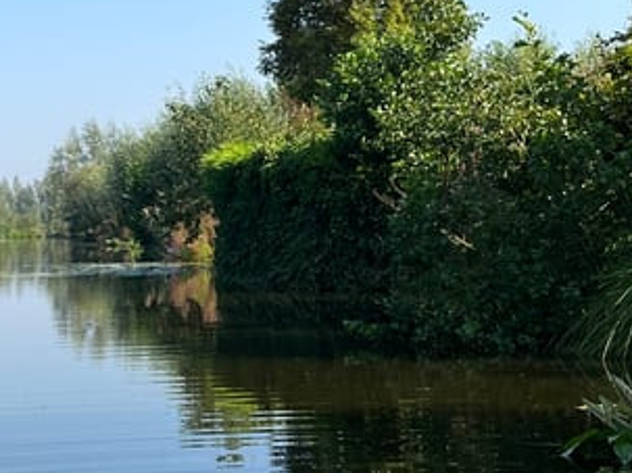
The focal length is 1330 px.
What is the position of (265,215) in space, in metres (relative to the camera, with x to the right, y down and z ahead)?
(-1.08, -0.45, 28.45)

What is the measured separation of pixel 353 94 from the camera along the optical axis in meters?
21.4

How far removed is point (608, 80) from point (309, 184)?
9.79 m

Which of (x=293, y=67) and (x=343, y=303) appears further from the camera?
(x=293, y=67)

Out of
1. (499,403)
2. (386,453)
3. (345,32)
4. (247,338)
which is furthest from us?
(345,32)

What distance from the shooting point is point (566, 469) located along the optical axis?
8911 millimetres

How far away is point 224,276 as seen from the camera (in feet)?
102

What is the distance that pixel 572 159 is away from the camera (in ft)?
47.4

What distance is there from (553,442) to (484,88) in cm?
776

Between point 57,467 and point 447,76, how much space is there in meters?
9.75

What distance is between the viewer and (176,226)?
4527 cm

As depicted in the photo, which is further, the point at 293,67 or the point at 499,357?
the point at 293,67

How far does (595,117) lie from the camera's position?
1458 cm

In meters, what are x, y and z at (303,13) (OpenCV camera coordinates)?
(-0.36, -6.02, 36.08)

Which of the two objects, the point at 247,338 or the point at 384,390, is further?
the point at 247,338

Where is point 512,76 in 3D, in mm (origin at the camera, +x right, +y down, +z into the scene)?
(2446, -2030, 17269)

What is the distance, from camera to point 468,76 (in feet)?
57.4

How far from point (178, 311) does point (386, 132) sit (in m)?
6.05

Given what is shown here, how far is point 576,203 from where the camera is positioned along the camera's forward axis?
14.5 m

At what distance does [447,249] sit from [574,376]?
356 cm

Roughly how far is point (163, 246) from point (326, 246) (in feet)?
73.4

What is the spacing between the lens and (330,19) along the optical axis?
1394 inches

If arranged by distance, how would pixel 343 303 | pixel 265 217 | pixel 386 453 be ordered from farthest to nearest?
pixel 265 217
pixel 343 303
pixel 386 453
